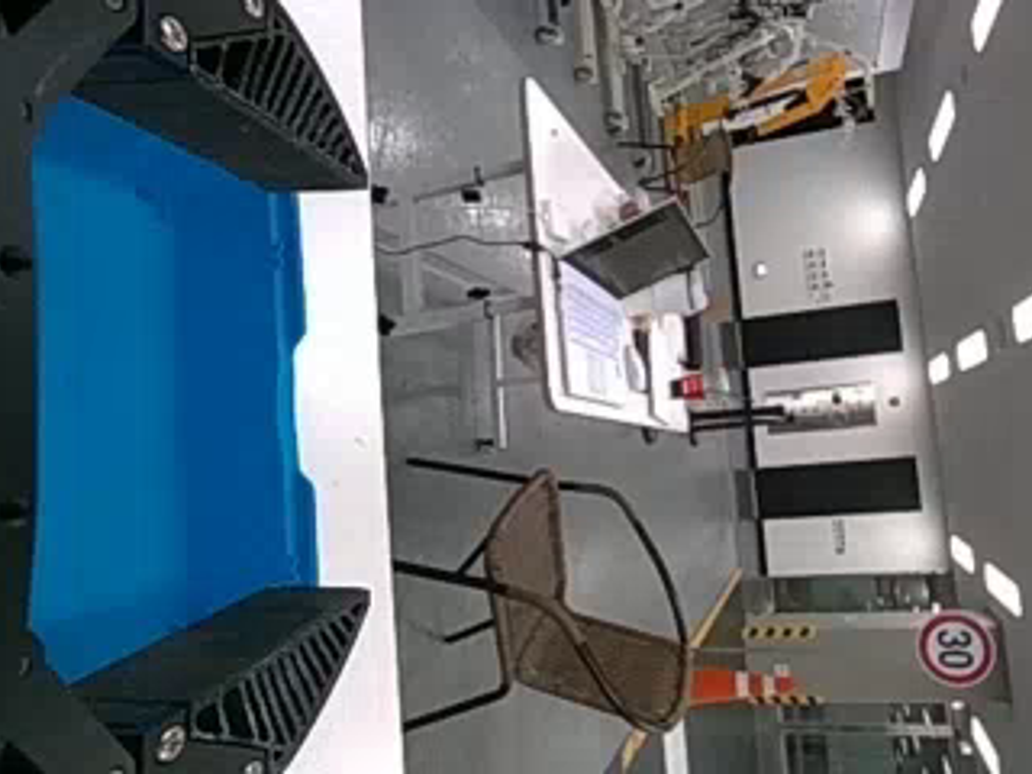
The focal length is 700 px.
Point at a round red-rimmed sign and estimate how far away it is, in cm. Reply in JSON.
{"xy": [956, 646], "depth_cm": 438.1}
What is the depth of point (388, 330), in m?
1.34
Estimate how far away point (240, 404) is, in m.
0.40
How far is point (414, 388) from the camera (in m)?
2.05
